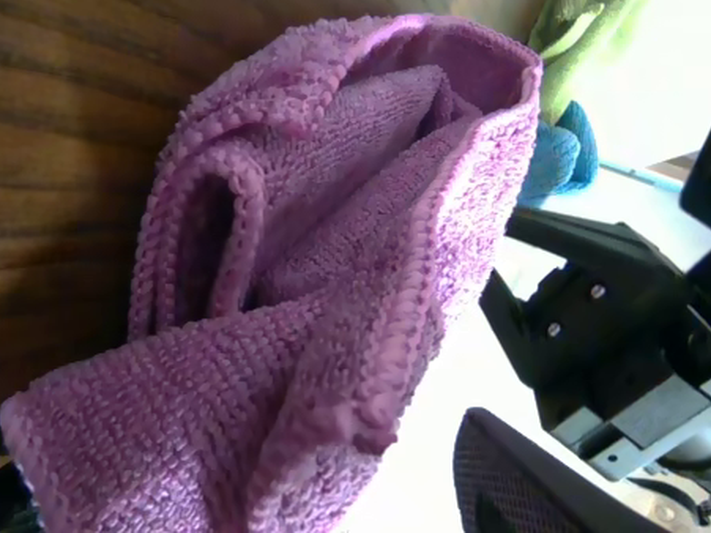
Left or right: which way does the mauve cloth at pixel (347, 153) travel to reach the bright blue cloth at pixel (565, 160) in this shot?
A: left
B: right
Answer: B
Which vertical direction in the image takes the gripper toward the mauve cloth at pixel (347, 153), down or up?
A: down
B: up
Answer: B
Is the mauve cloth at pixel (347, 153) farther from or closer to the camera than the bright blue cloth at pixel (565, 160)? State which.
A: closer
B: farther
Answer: A
